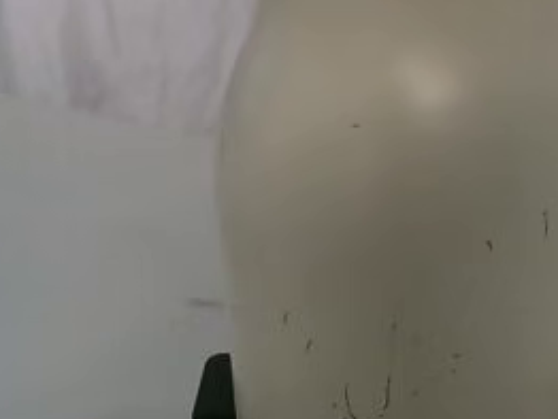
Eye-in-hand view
Prompt: I need to know if the thermos located at [409, 224] is closer than 7 centimeters to the camera.
Options: No | Yes
Response: No

Prompt: How far into the scene is the spot at [416, 200], counting from the camera?
Options: 11.5 centimeters | 22.5 centimeters
Response: 11.5 centimeters

Prompt: Straight-line distance, the spot at [54, 64] to the thermos located at [409, 224]?
Options: 66.7 centimeters | 40.0 centimeters | 111.4 centimeters | 186.1 centimeters
Response: 66.7 centimeters

